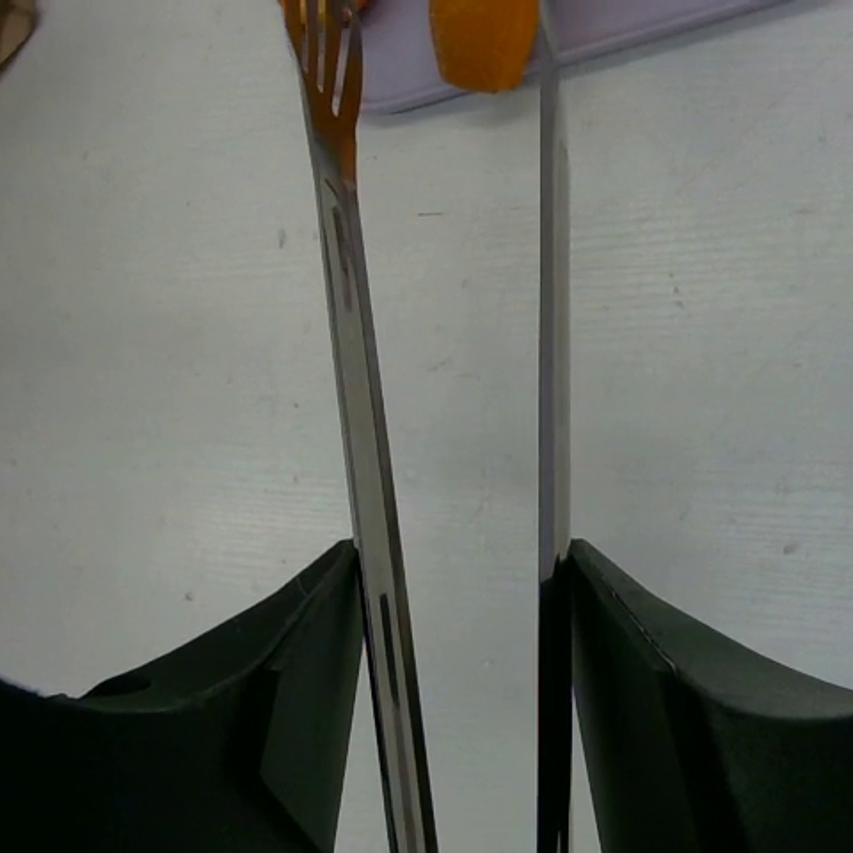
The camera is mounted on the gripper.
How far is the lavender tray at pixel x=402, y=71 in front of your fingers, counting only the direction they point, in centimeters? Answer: 19 cm
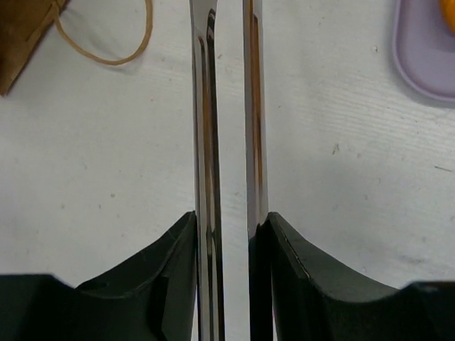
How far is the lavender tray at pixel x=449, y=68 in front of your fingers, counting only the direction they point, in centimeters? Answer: 9 cm
